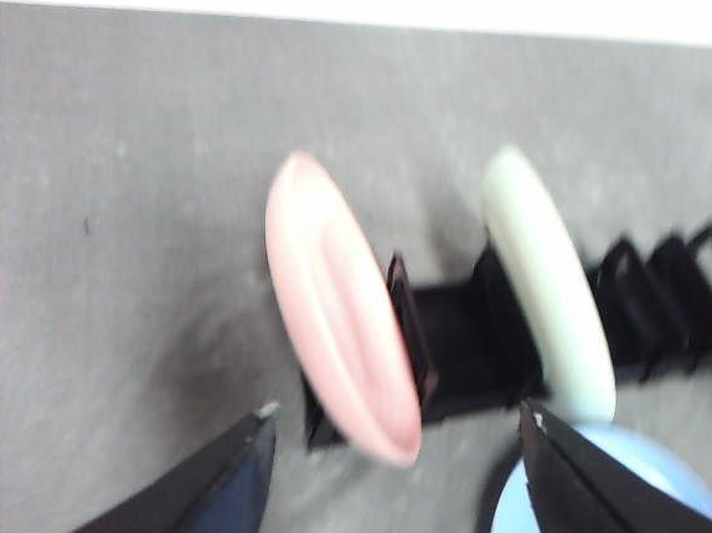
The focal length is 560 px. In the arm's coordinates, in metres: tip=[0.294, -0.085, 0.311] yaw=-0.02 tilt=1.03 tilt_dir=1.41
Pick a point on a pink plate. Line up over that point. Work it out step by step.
Pink plate: pixel (324, 305)
Spot straight below the gripper: below the image
Gap right in the image ≈ -0.012 m
Gap up in the image ≈ 0.115 m
Image right, in the arm's axes = (cos(yaw), sin(yaw)) = (cos(-0.02), sin(-0.02)) = (1.000, -0.020)
Image up, in the arm's axes = (-sin(yaw), cos(yaw)) = (0.020, 1.000)
Move = gap right × image right + gap up × image up = -0.012 × (1.000, -0.020) + 0.115 × (0.020, 1.000) = (-0.010, 0.115) m
Goal = tip + move = (0.294, -0.085) + (-0.010, 0.115) = (0.284, 0.030) m
Length of the move = √((-0.010)² + 0.115²) = 0.115 m
Lined up before moving (within 0.02 m)? 0.115 ≥ 0.02, so no
